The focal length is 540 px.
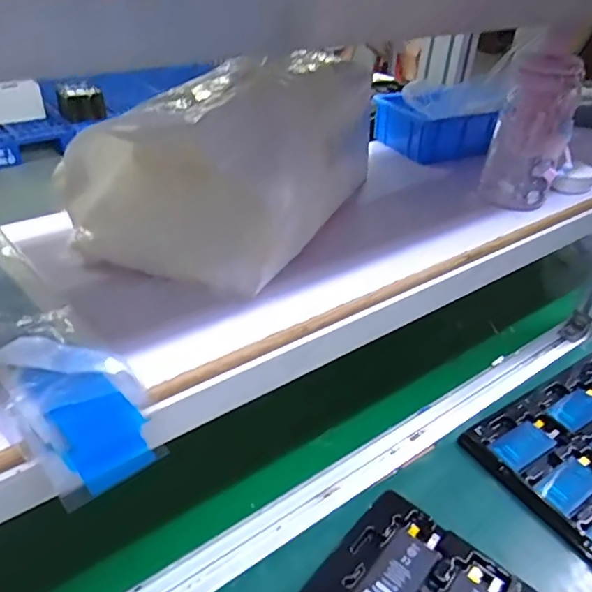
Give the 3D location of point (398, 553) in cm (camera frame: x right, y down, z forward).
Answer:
(9.4, 23.5, 48.8)

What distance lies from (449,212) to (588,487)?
355 millimetres

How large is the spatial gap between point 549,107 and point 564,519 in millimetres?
425

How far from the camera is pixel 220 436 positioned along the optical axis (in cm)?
78.4

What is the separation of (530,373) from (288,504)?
1.296ft

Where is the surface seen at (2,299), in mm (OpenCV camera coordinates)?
(-231, 3, 422)

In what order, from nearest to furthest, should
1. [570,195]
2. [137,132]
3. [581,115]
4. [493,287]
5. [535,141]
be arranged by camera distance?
[137,132] < [535,141] < [570,195] < [493,287] < [581,115]

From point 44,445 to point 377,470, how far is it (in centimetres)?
39.6

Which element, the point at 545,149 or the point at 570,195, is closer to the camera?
the point at 545,149

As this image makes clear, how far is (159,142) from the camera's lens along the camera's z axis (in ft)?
1.45

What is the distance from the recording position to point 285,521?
554 mm

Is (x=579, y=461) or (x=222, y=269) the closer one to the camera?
(x=222, y=269)

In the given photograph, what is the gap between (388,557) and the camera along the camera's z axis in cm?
48.4

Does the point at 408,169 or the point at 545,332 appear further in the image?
the point at 545,332

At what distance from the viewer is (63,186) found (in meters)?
0.49

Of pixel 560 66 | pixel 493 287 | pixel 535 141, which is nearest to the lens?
pixel 560 66

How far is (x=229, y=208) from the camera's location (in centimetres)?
44.1

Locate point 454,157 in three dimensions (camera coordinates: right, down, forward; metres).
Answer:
(0.211, -0.185, 0.716)

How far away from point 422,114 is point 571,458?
46.7 centimetres

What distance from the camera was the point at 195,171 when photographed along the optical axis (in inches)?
17.38

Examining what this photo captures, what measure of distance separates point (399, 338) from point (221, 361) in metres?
0.55

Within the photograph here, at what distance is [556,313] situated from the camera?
2.640ft

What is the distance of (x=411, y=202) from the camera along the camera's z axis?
0.70 meters
